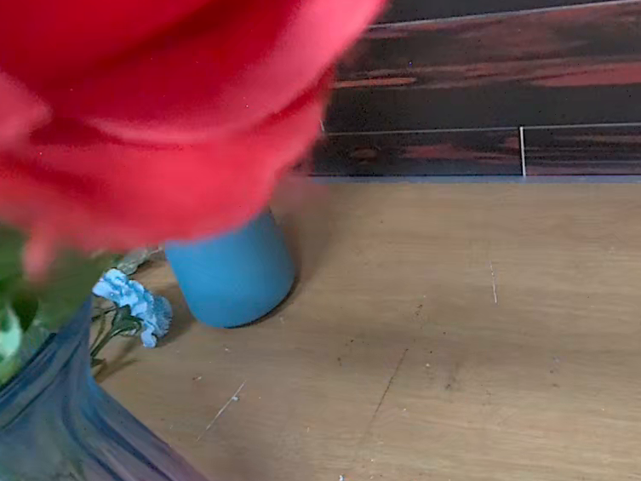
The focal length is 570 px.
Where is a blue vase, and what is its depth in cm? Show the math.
Position in the image: (232, 272)
Opposite edges: (182, 292), (290, 254)
Apparent size = √((290 − 182)² + (292 − 254)²) = 114 px
Physical size ≈ 9.5 cm
Distance = focal length × physical size ÷ apparent size = 570 × 9.5 ÷ 114 = 47.5 cm
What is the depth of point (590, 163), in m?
0.58
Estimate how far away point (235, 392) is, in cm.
44.2
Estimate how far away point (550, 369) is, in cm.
40.3
